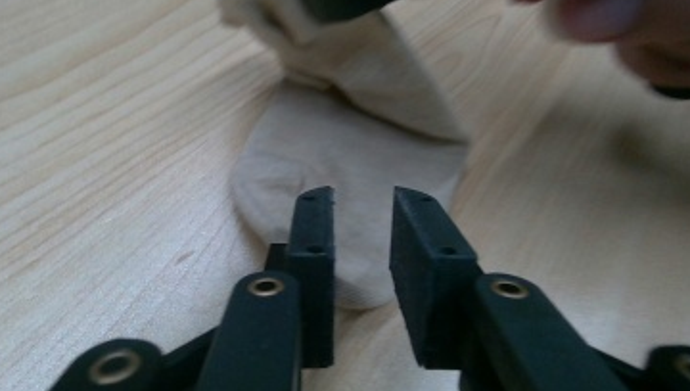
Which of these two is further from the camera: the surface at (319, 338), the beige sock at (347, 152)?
beige sock at (347, 152)
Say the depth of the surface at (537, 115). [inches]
7.6
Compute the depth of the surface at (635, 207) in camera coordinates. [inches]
6.8
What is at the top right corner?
It is part of a person's hand, with blurry fingers.
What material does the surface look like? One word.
Wood
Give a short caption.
Robot gripper over a folded beige sock
